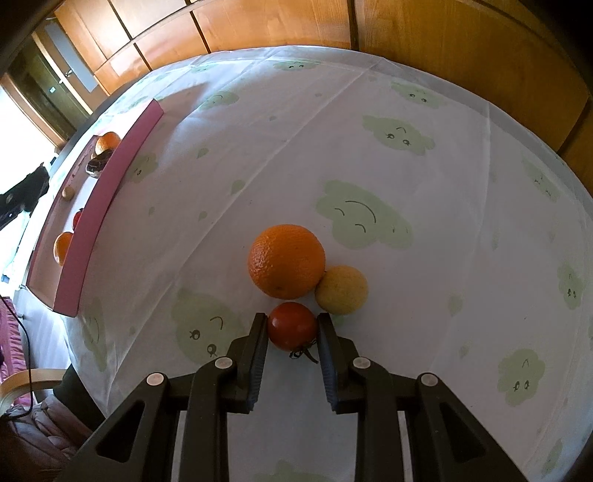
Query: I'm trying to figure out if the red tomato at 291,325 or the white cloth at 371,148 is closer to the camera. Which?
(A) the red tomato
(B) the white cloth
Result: A
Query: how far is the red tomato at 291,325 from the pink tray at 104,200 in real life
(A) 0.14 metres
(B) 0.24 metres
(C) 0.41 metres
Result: B
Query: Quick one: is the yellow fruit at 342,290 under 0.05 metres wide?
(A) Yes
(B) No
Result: A
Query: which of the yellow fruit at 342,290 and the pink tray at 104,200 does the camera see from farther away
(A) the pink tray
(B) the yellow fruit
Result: A
